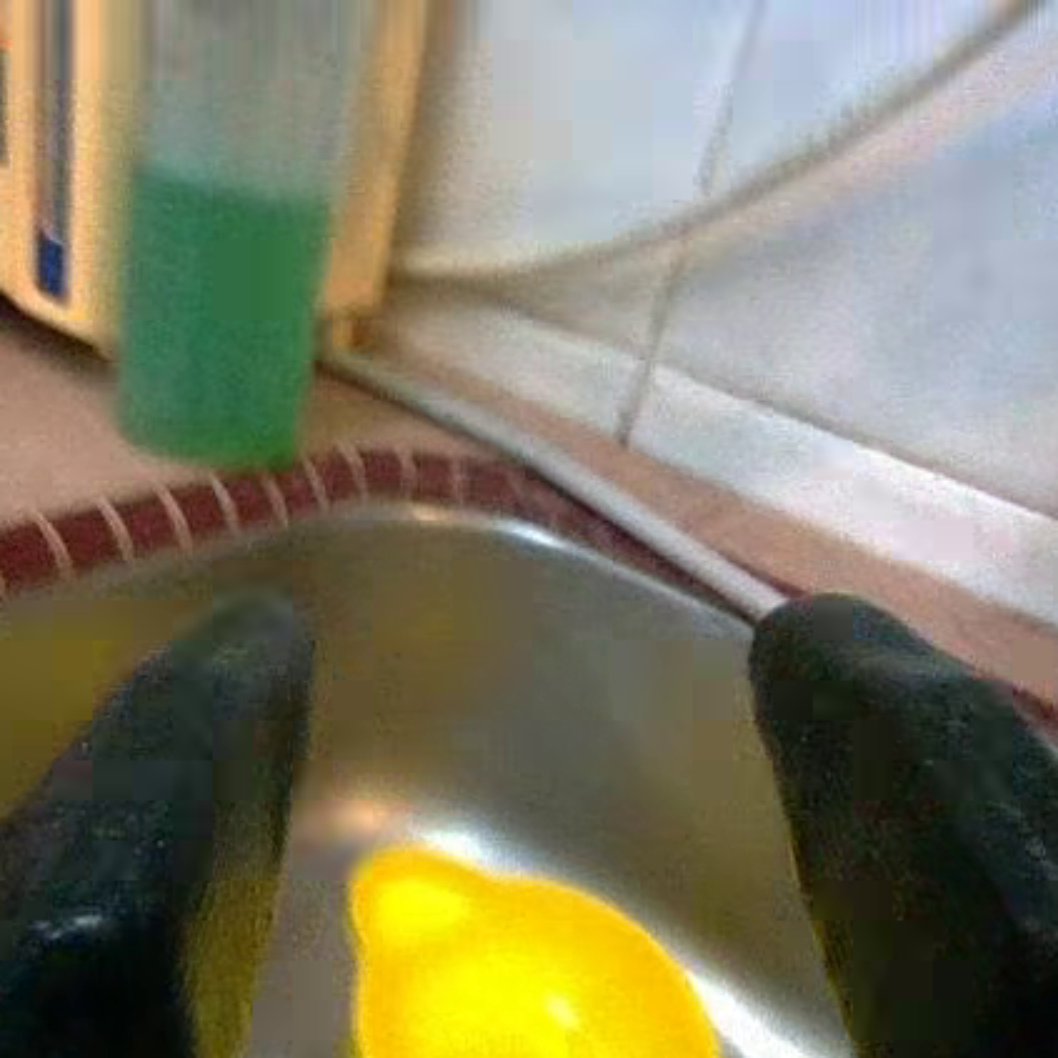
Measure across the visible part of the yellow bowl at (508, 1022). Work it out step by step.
True size ≈ 10.3 cm
Opposite edges: (353, 1022), (706, 1022)
Size in pixels = 706 - 353 = 353 px
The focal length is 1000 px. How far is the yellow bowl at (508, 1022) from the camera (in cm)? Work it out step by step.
Depth = focal length · true size / size in pixels = 1000 · 10.3 / 353 = 29.2 cm
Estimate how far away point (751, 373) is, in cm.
38.8
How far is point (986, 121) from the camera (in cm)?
32.3
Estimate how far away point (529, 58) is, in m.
0.406
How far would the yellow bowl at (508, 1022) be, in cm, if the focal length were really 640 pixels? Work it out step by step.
Depth = focal length · true size / size in pixels = 640 · 10.3 / 353 = 18.7 cm
